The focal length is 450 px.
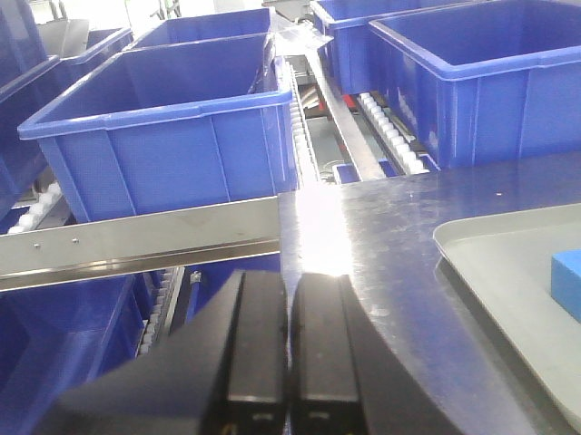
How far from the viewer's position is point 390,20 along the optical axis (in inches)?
37.53

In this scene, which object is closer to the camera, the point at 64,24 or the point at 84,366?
the point at 84,366

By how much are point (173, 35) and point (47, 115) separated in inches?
34.44

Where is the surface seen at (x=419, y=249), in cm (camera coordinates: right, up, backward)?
(13.3, -4.9, -43.0)

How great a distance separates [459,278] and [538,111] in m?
0.341

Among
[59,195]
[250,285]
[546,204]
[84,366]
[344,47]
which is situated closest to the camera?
[250,285]

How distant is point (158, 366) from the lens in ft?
0.242

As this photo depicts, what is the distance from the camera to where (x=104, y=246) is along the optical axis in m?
0.658

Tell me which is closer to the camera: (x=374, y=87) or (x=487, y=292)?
(x=487, y=292)

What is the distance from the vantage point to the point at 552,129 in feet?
2.001

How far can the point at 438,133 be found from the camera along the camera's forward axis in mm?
640

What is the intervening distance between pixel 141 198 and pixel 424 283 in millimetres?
412

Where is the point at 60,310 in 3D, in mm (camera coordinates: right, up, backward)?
(-576, -292, -1176)

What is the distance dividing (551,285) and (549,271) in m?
0.044

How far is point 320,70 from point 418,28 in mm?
308

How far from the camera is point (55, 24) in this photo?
1.276 meters

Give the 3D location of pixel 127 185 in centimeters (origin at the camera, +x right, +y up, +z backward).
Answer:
(-21.1, 1.9, -61.7)

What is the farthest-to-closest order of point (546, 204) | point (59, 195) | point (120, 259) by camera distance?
1. point (59, 195)
2. point (120, 259)
3. point (546, 204)

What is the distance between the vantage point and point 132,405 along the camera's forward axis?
6.0cm

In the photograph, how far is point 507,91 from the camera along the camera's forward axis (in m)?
0.578

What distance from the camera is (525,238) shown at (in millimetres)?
413

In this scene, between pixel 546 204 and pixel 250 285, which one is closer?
pixel 250 285

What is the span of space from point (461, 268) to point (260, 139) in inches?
12.31
